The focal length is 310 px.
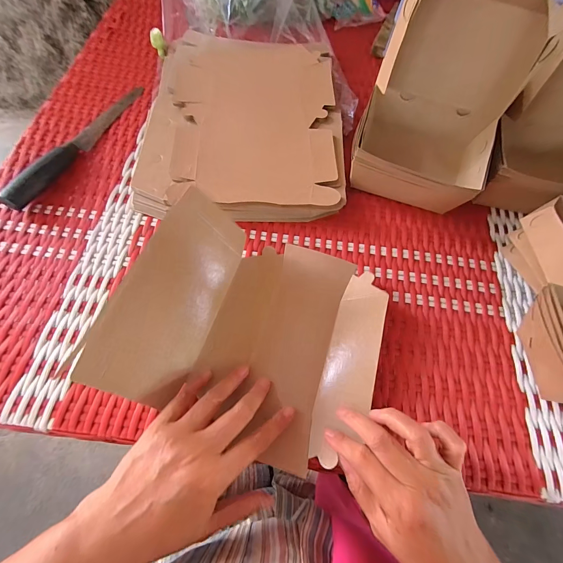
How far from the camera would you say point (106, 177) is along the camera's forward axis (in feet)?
1.29

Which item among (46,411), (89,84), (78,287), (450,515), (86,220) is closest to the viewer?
(450,515)

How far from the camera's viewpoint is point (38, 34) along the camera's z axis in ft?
3.79

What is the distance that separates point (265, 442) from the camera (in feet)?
0.83

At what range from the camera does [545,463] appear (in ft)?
0.91

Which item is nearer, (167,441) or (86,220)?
(167,441)

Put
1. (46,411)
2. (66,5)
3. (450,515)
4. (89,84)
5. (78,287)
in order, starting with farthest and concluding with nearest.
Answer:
(66,5) → (89,84) → (78,287) → (46,411) → (450,515)

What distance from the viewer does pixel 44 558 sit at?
0.646ft

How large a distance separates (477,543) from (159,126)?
0.53 m

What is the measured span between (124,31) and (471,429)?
0.75 meters

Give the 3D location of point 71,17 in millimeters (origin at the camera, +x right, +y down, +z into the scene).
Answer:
(-761, -956, 1125)

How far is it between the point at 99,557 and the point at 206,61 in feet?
1.87

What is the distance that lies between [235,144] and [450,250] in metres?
0.30

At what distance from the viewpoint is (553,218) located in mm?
305

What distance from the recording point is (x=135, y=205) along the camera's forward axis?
1.213 ft

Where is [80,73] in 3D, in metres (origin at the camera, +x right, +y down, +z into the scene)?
(-0.305, -0.317, 0.472)

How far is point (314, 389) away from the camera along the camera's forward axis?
0.973ft

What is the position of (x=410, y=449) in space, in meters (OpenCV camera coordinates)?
(0.097, 0.127, 0.234)

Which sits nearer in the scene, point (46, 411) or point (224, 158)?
point (46, 411)

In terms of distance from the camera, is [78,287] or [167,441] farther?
[78,287]

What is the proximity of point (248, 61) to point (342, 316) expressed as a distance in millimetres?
406

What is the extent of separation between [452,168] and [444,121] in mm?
56

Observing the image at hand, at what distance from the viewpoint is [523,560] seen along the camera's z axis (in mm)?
859
